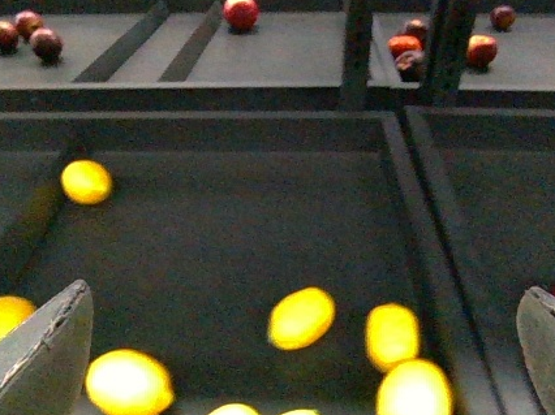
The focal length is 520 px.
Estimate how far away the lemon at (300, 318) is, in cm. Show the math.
Real span: about 8.6 cm
Endpoints: (274, 345), (326, 292)
Span in pixels = sqrt((326 - 274)^2 + (345 - 292)^2) = 74 px
Depth = focal length * real span / span in pixels = 520 * 8.6 / 74 = 60.4 cm
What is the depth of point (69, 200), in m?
0.834
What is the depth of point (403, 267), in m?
0.685
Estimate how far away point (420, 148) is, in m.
0.801
